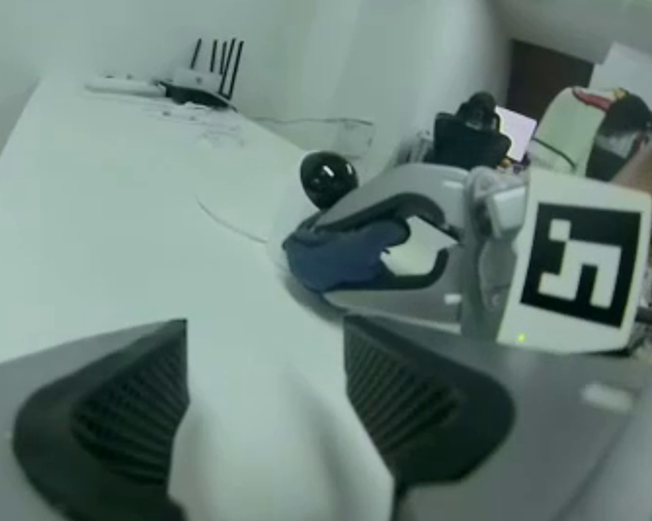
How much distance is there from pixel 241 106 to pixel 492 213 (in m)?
1.22

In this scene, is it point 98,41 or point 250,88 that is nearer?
point 98,41

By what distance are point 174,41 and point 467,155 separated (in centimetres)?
175.7

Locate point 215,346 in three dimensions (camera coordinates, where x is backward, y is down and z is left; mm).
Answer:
(-195, 62, 72)

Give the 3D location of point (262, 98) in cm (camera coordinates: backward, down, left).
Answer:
(-114.4, -71.5, 26.2)

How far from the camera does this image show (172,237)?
0.26m

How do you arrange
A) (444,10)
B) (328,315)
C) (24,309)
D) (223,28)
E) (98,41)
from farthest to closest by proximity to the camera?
(444,10)
(223,28)
(98,41)
(328,315)
(24,309)

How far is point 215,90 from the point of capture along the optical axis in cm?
71.1

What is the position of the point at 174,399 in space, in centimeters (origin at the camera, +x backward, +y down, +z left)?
(-8.8, 4.8, 4.6)

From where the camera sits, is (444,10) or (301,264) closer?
(301,264)

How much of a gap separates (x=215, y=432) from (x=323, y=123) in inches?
50.70

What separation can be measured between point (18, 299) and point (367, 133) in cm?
162.3

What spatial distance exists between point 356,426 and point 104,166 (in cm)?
39.1

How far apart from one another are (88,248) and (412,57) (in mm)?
1802

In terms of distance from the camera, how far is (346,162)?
27.2 cm

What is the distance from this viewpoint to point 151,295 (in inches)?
7.81

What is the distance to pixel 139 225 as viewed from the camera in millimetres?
248

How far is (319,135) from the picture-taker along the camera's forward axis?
1258 mm

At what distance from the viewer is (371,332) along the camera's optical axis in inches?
3.80

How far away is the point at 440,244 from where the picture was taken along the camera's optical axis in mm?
461

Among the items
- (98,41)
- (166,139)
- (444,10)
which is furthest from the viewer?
(444,10)

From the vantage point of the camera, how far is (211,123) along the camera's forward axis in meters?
0.60

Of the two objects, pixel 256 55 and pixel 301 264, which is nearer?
pixel 301 264
